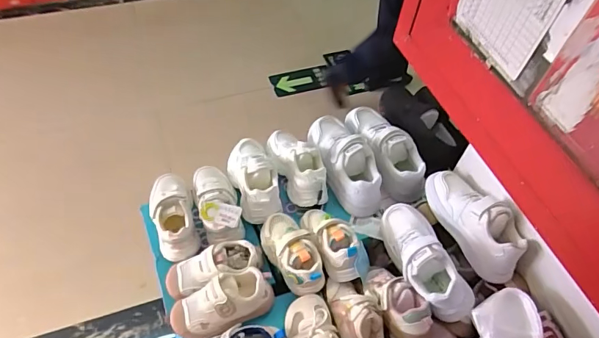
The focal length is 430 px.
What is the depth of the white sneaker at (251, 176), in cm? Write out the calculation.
Edge pixels: (239, 140), (267, 218)
Actual size parallel to the image plane ≈ 16.1 cm
Size in pixels = √((267 − 239)² + (218 − 140)²) = 83 px
Depth = focal length × actual size ÷ size in pixels = 430 × 16.1 ÷ 83 = 83.4 cm
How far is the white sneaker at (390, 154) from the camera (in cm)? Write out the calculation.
Edge pixels: (363, 106), (417, 200)
Actual size parallel to the image plane ≈ 22.4 cm
Size in pixels = √((417 − 363)² + (200 − 106)²) = 108 px
Depth = focal length × actual size ÷ size in pixels = 430 × 22.4 ÷ 108 = 89.2 cm
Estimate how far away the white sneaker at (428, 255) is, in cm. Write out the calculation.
Edge pixels: (390, 206), (462, 320)
Actual size parallel to the image plane ≈ 22.5 cm
Size in pixels = √((462 − 390)² + (320 − 206)²) = 135 px
Depth = focal length × actual size ÷ size in pixels = 430 × 22.5 ÷ 135 = 71.7 cm
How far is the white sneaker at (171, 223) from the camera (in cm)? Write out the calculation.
Edge pixels: (162, 175), (185, 259)
Actual size parallel to the image plane ≈ 16.3 cm
Size in pixels = √((185 − 162)² + (259 − 175)²) = 87 px
Depth = focal length × actual size ÷ size in pixels = 430 × 16.3 ÷ 87 = 80.6 cm
